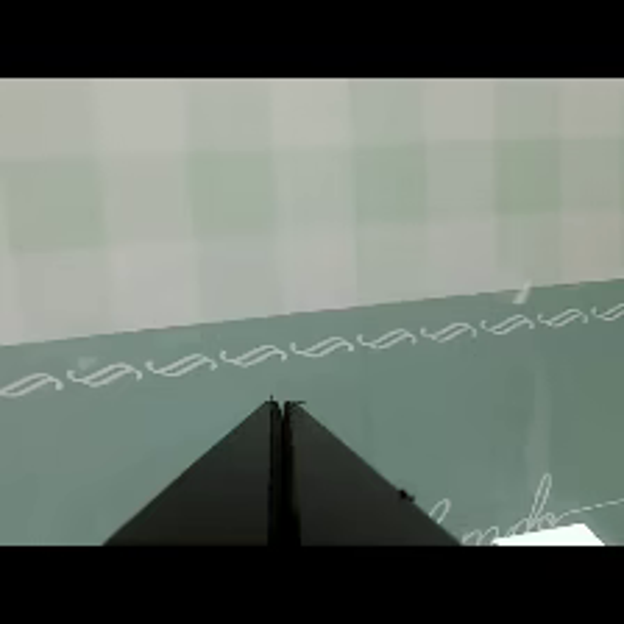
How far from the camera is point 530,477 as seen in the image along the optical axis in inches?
14.72

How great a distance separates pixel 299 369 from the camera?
0.329 m

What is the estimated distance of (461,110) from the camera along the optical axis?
1.105 ft

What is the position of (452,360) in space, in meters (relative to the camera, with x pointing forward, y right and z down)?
(0.352, 0.085, 0.020)

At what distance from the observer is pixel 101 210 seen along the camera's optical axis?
29.5 cm

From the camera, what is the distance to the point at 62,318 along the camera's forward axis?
0.295 meters

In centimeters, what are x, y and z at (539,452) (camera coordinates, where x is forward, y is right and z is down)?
(37.3, 13.8, 7.3)

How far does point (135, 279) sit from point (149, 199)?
0.121ft

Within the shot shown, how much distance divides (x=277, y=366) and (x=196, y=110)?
0.409 ft

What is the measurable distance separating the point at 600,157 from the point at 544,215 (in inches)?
1.81

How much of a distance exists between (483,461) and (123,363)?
198 millimetres

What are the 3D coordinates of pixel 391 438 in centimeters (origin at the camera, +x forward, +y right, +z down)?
(34.7, 5.2, 6.0)

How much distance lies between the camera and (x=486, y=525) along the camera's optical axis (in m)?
0.369

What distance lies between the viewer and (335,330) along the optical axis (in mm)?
332

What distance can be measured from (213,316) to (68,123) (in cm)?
10.5

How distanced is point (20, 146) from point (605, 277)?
1.007 ft

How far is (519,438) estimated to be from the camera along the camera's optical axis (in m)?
0.369

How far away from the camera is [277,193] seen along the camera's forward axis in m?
0.316
